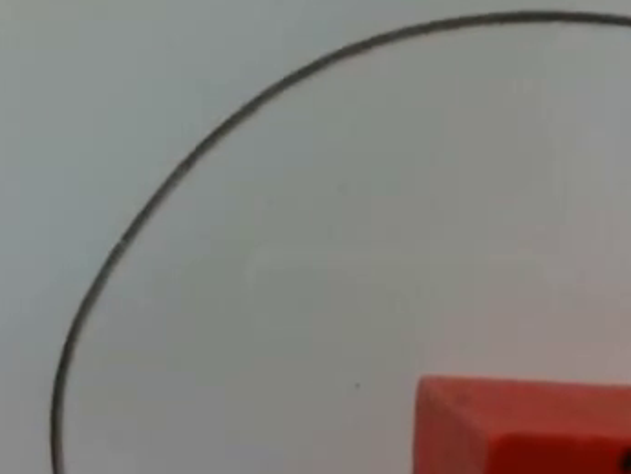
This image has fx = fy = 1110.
please estimate depth for the surface at [450, 385]
Answer: ~0.142 meters
More than 0.2 meters between the camera and the surface at [174, 227]? Reply YES or NO.
Answer: NO
In this picture, how far from the camera is the surface at [19, 394]?
Answer: ~0.147 meters
The surface at [385, 416] is how far from the camera?
Answer: ~0.149 meters
Camera distance of the surface at [235, 28]?
Answer: ~0.153 meters
i need the depth for the surface at [291, 269]
Answer: ~0.150 meters
